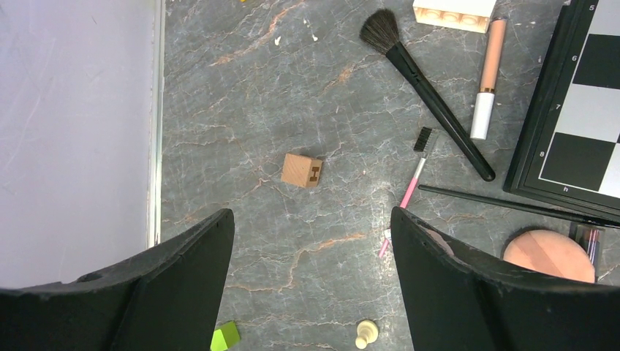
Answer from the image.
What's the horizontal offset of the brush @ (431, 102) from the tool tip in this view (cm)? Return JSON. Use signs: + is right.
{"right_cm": 10.9}
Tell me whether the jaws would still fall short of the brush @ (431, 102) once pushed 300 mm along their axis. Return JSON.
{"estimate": false}
